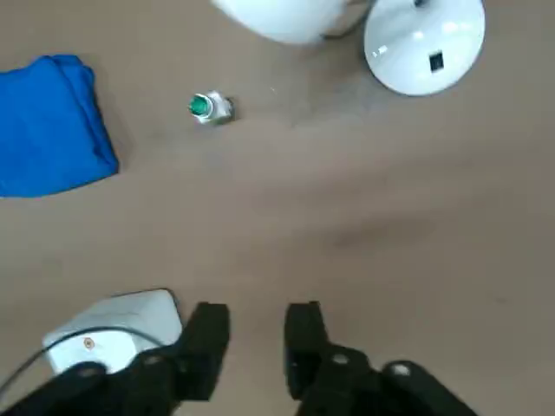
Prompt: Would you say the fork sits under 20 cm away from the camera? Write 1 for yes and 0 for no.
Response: Not in this picture

Prompt: Compute the depth of the spot at (218, 107) in camera coordinates. [cm]
Response: 41.8

Prompt: Give the pixel coordinates of the green button.
Response: (200, 106)

Prompt: Range to the spot at (114, 98) in cm?
Response: 48.4

